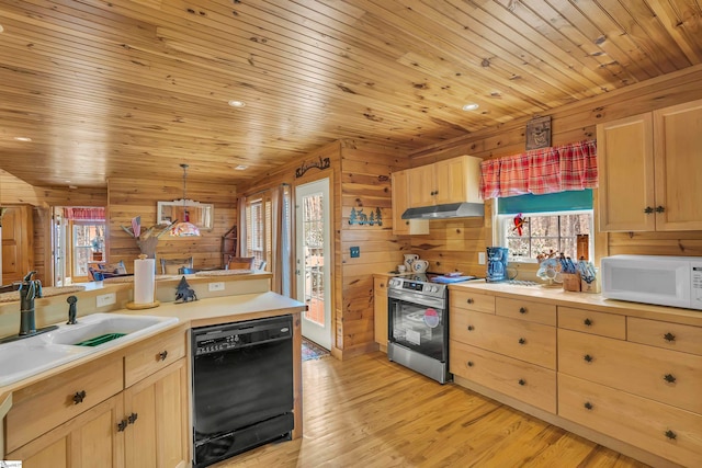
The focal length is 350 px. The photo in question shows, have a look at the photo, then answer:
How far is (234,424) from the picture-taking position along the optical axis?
2109mm

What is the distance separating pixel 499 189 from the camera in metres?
3.28

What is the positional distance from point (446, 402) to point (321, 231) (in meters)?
2.28

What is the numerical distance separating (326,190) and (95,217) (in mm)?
7441

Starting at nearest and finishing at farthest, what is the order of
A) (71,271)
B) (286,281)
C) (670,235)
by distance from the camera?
(670,235) → (286,281) → (71,271)

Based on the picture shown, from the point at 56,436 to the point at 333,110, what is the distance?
263 cm

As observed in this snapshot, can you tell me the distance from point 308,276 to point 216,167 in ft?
7.79

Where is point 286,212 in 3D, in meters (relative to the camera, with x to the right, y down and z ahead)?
(-0.90, -0.31, 4.85)

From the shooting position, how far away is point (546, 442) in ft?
7.47

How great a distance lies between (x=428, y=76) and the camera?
234cm

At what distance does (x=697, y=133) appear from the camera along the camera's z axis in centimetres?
204

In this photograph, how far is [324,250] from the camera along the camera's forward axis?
4156 millimetres

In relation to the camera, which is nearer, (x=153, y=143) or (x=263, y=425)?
(x=263, y=425)

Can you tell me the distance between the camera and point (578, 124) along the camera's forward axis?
284 cm

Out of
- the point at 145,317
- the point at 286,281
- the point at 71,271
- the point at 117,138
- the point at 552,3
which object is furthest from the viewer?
the point at 71,271

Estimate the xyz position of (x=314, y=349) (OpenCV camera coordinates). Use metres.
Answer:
(-0.44, 1.39, 4.15)

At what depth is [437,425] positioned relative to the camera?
2475 millimetres

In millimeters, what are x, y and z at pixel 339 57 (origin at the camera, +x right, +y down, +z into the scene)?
(-69, -1060, 2070)

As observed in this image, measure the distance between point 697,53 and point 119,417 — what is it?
12.1 ft

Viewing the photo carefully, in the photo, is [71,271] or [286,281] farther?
[71,271]

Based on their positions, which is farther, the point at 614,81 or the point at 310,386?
the point at 310,386

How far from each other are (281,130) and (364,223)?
1.34 meters

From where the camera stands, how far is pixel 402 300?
11.4ft
